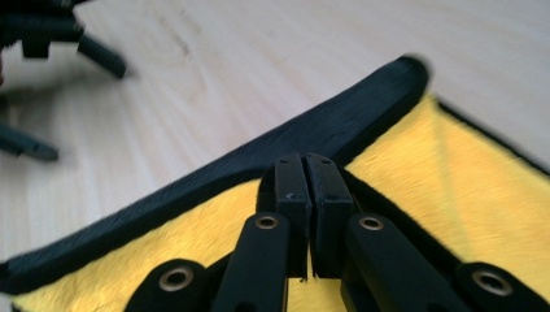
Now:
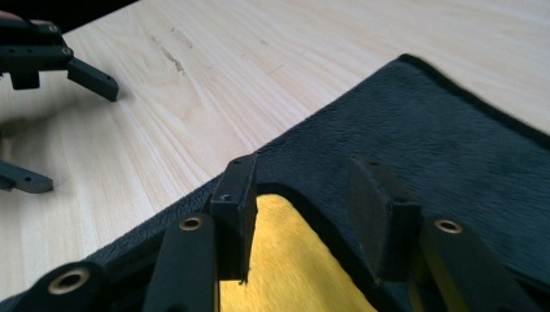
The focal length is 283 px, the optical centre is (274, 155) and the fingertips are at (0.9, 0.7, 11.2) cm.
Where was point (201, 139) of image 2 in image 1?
[205, 122]
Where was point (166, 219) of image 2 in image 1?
[168, 194]
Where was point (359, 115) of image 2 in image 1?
[358, 110]
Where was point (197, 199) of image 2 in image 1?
[199, 178]
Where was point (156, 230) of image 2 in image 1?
[158, 204]
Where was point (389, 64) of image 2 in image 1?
[389, 64]
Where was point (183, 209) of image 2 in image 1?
[186, 186]
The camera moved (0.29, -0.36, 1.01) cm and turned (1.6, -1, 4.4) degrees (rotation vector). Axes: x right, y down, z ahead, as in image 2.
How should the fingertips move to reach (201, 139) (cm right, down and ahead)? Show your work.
Match in image 1: (205, 122)
Lens distortion: small
Without the rotation = (205, 122) rotated by (-1.6, 1, -4.4) degrees = (208, 135)
Disparity in x = 208 - 201 = 7 px, too small to triangulate
Estimated depth ≈ 21.2 cm
Right of the camera = (x - centre x) * depth / focal length = (201 - 274) * 21.2 / 283 = -5.5 cm
Down from the camera = (y - centre y) * depth / focal length = (139 - 155) * 21.2 / 283 = -1.2 cm
Offset = (right, down, depth) - fingertips = (-5.5, -1.2, 21.2) - (0.9, 0.7, 11.2) = (-6.4, -1.9, 10.0) cm
Between the fingers? no
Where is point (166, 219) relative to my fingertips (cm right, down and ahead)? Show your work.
Match in image 1: (168, 194)
Lens distortion: small, but there's too little parallax to triangulate reliably
Estimated depth ≈ 16.4 cm
Right of the camera = (x - centre x) * depth / focal length = (166 - 274) * 16.4 / 283 = -6.3 cm
Down from the camera = (y - centre y) * depth / focal length = (219 - 155) * 16.4 / 283 = 3.7 cm
Offset = (right, down, depth) - fingertips = (-6.3, 3.7, 16.4) - (0.9, 0.7, 11.2) = (-7.2, 3.0, 5.2) cm
Between the fingers? no
